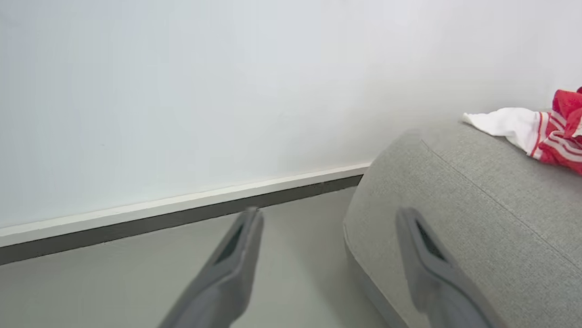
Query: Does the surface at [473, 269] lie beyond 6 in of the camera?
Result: Yes
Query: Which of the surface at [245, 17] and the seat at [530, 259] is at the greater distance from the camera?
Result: surface at [245, 17]
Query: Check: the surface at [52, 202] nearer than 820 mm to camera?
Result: Yes
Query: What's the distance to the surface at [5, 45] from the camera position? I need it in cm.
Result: 38.3
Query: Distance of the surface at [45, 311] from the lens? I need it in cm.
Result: 48.0
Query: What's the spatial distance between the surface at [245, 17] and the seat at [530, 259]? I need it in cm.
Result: 46.9
